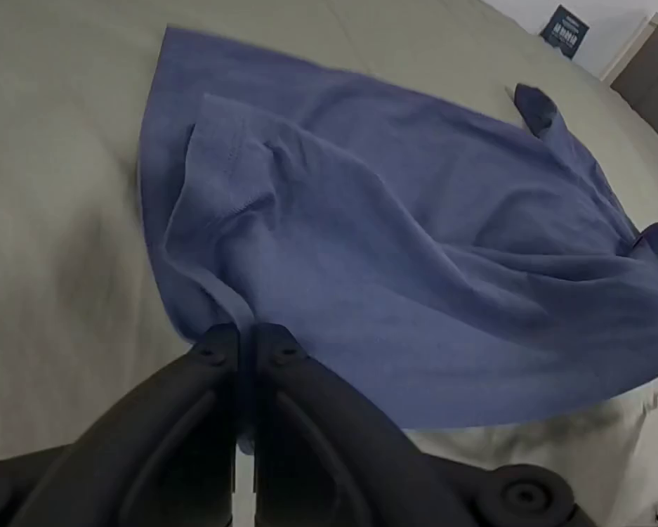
Figure out the depth difference between the surface at (x=562, y=133) and the closer surface at (x=2, y=30)
Give it in m. Answer in JSON.
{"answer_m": 0.264}

How far off is the surface at (x=189, y=228) from whoever took this picture? Give it in m. Answer in JSON.
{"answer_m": 0.172}

What distance is there between the surface at (x=2, y=30) and the surface at (x=189, y=228)? Give it in m. Answer in JSON.
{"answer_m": 0.242}

How long would a straight line from the surface at (x=321, y=63) to the surface at (x=217, y=362) be? Give it in m. Answer in JSON.
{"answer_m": 0.326}

How far is the surface at (x=277, y=450) to the surface at (x=472, y=256)? Give it in m. Answer in JSON.
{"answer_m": 0.212}

How far into the scene is the surface at (x=321, y=63), counting from the camera? Give it in m. Answer in JSON.
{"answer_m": 0.341}

Quick one: depth of the surface at (x=472, y=256)? Give it in m. Answer in JSON.
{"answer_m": 0.263}

Please tell me the depth of the surface at (x=277, y=450) as seen from the camera. Give it in m. Answer in JSON.
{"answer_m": 0.087}

